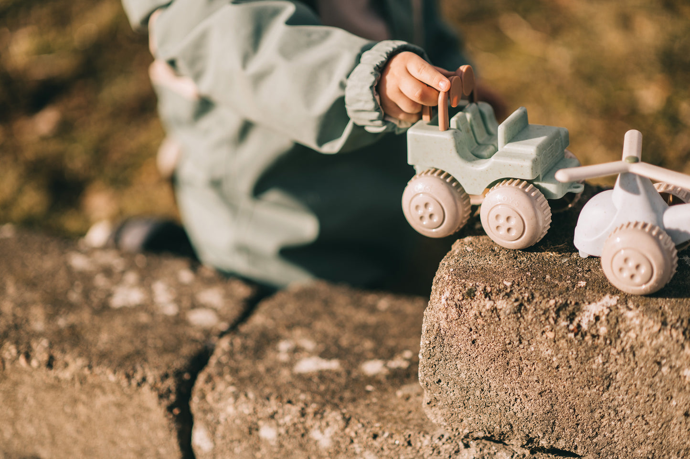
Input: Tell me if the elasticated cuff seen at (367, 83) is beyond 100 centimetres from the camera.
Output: No.
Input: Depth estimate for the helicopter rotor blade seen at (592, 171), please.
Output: That's 61.0 centimetres.
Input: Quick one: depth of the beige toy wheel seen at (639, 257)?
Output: 59.3 centimetres, roughly.
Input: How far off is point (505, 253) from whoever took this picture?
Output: Approximately 67.3 centimetres.
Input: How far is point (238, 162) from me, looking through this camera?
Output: About 94.8 centimetres.
